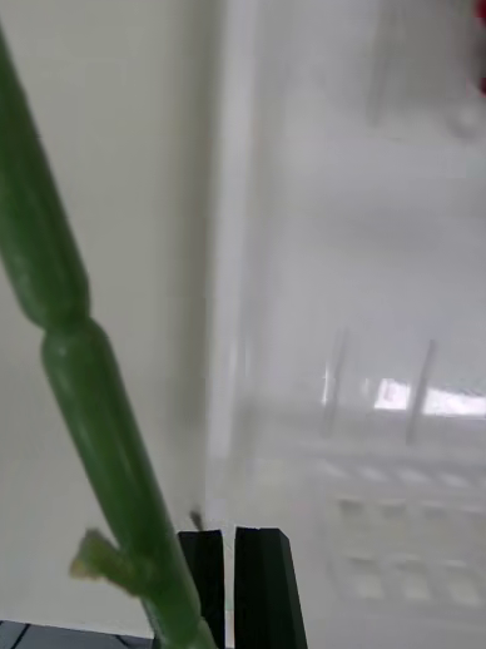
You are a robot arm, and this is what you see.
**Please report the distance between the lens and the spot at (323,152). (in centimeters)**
24.0cm

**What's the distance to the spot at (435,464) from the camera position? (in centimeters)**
30.5cm

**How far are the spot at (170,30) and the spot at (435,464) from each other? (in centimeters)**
28.0cm

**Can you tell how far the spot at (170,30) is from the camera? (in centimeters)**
22.2cm

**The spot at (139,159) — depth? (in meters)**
0.246m

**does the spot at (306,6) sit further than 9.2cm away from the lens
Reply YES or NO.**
YES

